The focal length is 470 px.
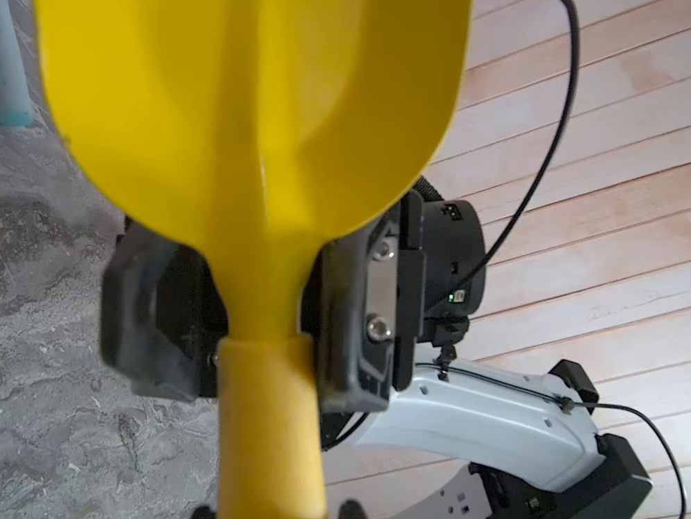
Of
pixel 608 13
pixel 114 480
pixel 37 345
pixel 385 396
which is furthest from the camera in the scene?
pixel 608 13

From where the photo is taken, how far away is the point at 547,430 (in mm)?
333

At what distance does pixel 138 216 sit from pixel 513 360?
32.14 inches

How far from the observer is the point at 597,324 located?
31.24 inches

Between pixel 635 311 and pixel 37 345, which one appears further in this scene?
pixel 635 311

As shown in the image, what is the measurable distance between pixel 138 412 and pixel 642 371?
0.744m

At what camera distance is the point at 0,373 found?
0.921 feet

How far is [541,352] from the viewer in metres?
0.804

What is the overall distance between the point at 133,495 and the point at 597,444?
369 mm

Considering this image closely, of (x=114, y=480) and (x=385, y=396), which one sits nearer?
(x=385, y=396)

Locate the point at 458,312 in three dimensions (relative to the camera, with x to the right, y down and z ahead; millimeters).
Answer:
(55, 25, 248)

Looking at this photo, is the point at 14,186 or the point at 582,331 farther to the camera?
the point at 582,331

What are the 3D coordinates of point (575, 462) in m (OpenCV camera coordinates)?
(0.153, 0.129, 0.344)

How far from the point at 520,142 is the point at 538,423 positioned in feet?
1.807

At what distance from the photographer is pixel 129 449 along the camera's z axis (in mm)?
397

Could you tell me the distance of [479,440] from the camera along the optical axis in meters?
0.321

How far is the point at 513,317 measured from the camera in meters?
0.802

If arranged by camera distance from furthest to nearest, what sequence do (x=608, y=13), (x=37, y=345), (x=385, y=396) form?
(x=608, y=13) → (x=37, y=345) → (x=385, y=396)

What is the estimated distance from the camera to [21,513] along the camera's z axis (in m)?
0.274

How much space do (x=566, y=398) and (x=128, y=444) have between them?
0.358 meters

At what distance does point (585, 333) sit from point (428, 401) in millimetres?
589

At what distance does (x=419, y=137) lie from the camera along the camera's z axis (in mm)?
74

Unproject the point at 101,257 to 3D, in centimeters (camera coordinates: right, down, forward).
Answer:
(-23.5, -0.2, 42.1)
